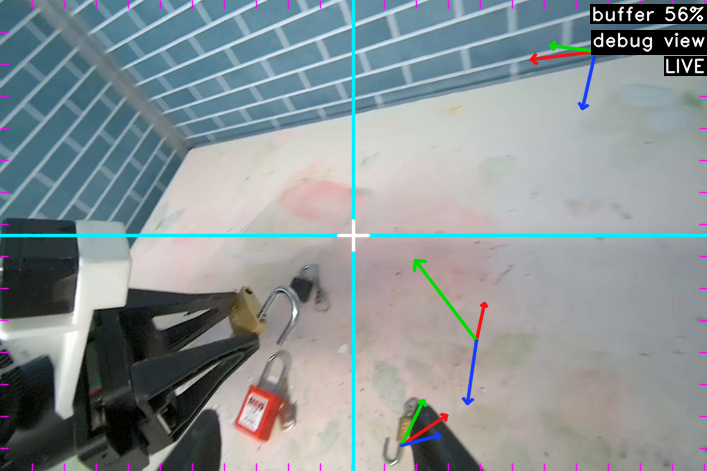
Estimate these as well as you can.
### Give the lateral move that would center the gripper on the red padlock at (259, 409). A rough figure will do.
My estimate is 56 millimetres to the left.

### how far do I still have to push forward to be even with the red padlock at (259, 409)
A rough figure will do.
Roughly 193 millimetres ahead of the tips.

